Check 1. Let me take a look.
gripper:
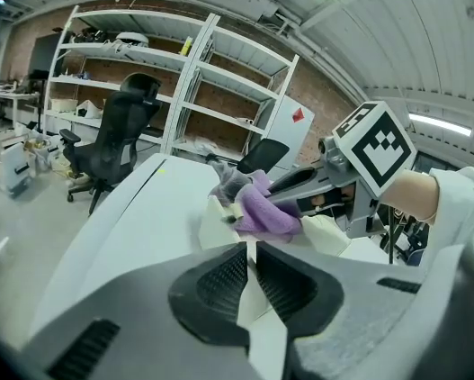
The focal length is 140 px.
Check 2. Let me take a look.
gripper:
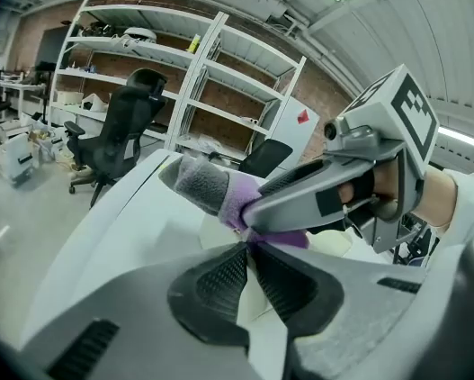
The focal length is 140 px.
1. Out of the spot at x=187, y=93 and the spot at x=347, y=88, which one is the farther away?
The spot at x=347, y=88.
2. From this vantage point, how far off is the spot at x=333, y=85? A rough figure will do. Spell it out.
One hundred seventy-two centimetres.
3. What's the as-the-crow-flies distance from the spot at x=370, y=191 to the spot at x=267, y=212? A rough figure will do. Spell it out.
Nine centimetres.
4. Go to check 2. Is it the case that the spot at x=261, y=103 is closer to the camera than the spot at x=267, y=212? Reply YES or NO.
NO.
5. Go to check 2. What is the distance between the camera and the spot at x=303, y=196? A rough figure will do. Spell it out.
Nine centimetres.
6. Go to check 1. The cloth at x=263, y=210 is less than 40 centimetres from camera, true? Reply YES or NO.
YES.
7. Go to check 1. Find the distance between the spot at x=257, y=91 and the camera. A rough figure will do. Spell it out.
One hundred thirty-one centimetres.
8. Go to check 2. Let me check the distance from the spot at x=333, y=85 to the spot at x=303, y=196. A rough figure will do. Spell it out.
Three hundred eight centimetres.
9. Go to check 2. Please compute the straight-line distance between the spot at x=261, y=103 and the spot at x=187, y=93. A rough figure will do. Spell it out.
One hundred sixteen centimetres.
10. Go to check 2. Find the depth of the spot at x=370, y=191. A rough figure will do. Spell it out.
Eight centimetres.
